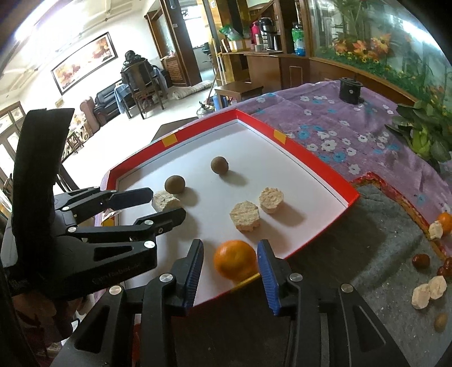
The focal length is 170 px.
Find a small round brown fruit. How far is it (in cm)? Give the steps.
Location: (175, 185)
Edge pixels: (164, 184), (185, 184)
Size in pixels = 185 − 164 = 21 px
Real size ≈ 2.5 cm
Distance from the camera = focal length × real size / size in pixels = 170 × 2.5 / 21 = 20.2 cm
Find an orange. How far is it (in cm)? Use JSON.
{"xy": [234, 259], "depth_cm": 12.3}
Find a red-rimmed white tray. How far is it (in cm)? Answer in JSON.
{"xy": [262, 158], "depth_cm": 22.7}
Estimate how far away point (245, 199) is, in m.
0.190
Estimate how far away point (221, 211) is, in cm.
18.6
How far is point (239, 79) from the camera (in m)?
1.735
